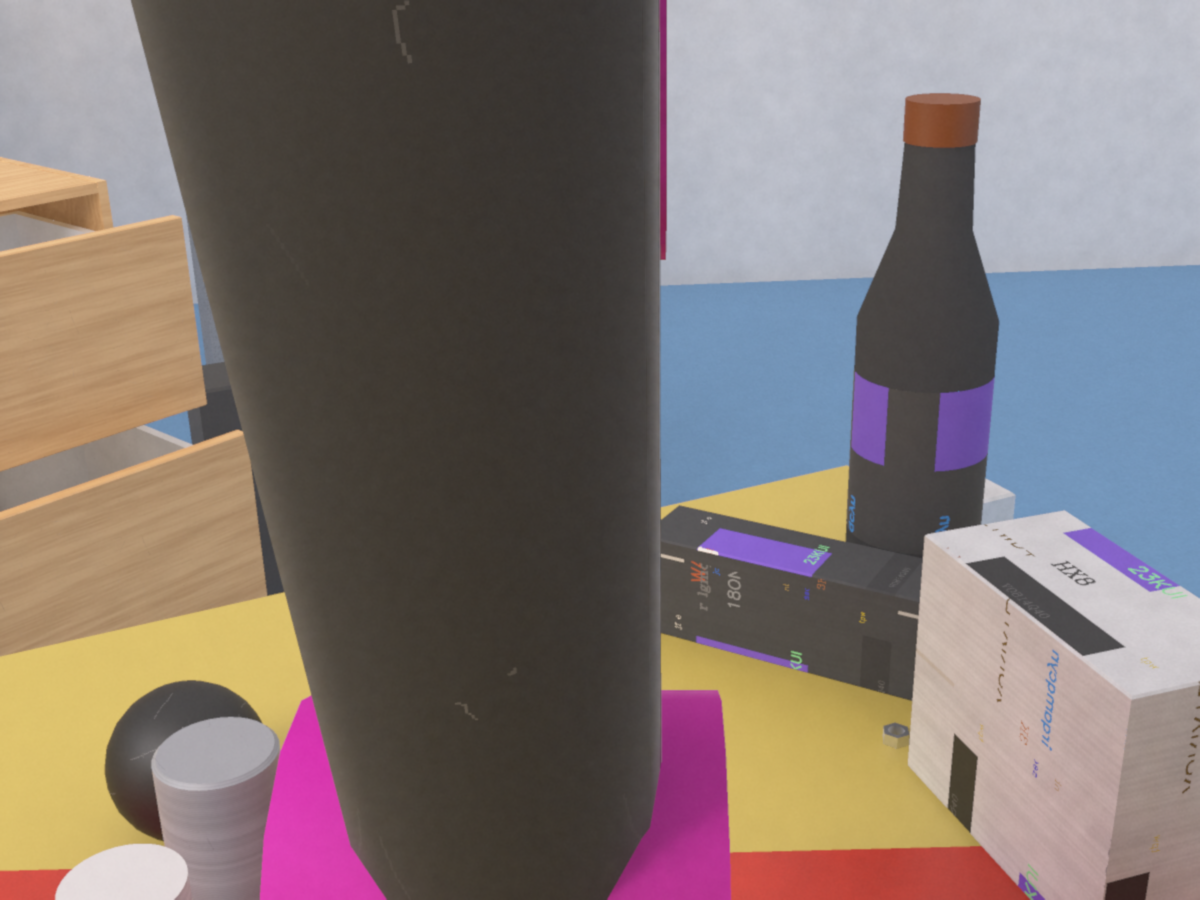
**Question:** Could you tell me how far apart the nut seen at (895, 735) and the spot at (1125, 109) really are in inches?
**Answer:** 145

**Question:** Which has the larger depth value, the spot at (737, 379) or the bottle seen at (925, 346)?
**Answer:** spot at (737, 379)

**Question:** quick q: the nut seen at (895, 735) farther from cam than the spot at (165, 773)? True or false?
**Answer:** True

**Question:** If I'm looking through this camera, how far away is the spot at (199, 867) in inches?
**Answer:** 16

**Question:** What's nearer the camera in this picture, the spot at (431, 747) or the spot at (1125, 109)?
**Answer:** spot at (431, 747)

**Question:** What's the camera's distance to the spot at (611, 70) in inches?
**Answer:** 5

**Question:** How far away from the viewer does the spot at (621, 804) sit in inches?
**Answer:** 8

